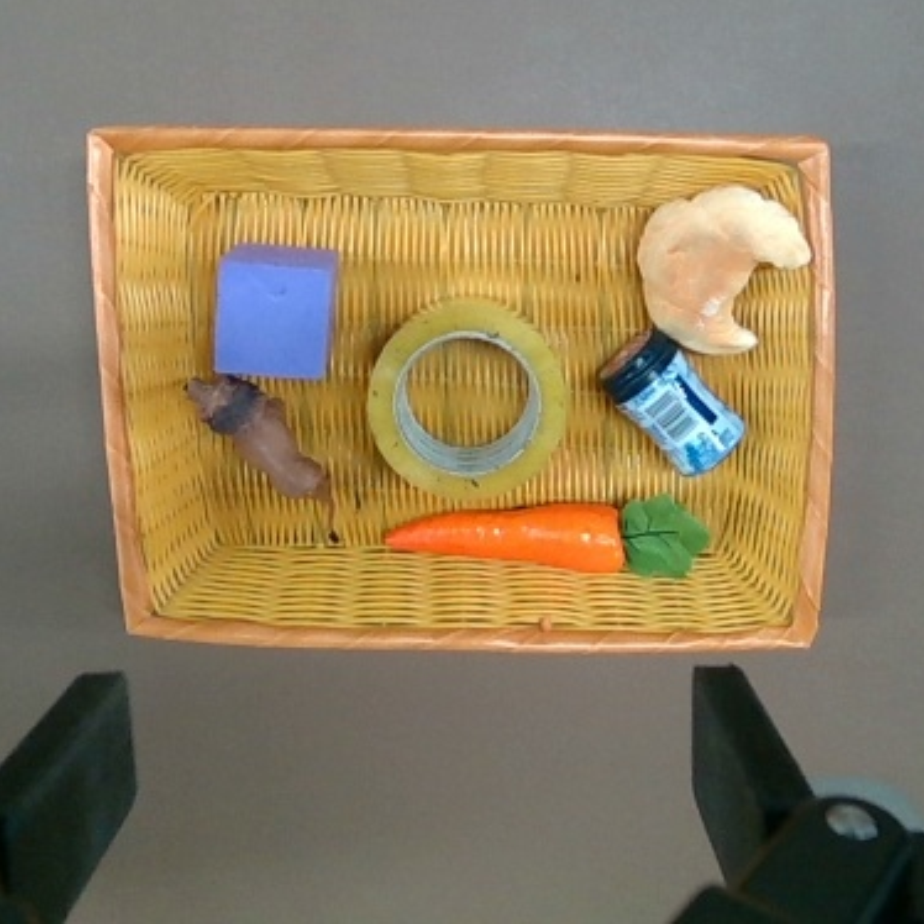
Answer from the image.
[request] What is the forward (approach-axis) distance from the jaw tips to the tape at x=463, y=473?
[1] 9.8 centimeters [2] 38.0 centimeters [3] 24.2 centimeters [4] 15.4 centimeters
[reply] 2
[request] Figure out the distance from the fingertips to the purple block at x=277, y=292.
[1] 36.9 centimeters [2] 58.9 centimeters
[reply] 1
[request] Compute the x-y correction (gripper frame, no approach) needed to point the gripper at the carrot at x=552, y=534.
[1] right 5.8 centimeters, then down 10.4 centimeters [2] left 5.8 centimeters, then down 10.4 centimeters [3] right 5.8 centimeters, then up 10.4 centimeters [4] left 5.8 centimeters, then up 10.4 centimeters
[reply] 1
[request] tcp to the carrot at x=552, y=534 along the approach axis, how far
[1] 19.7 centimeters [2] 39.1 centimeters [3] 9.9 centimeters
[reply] 2
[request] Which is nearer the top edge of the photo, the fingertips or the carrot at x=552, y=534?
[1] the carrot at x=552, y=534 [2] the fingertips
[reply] 1
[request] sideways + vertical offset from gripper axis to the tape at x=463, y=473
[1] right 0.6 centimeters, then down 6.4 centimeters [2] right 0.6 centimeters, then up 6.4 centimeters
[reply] 1
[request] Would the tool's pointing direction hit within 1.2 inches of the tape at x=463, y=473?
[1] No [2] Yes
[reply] 1
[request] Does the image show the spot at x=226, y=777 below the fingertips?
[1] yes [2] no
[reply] 1
